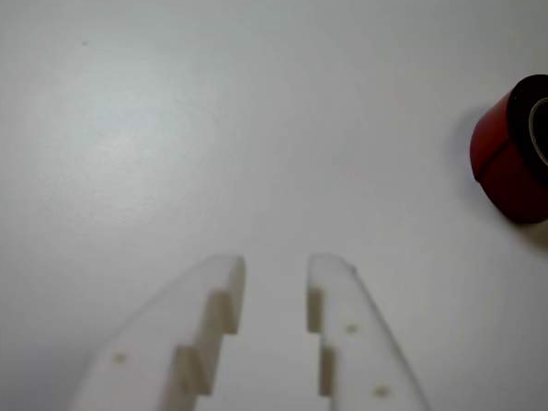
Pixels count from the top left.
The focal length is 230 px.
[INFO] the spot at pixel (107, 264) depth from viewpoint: 21.2cm
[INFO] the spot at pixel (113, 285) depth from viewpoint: 20.9cm
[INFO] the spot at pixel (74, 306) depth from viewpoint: 20.2cm
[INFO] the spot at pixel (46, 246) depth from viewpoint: 21.0cm
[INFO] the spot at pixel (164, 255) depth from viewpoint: 21.8cm
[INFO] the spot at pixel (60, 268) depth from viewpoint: 20.7cm
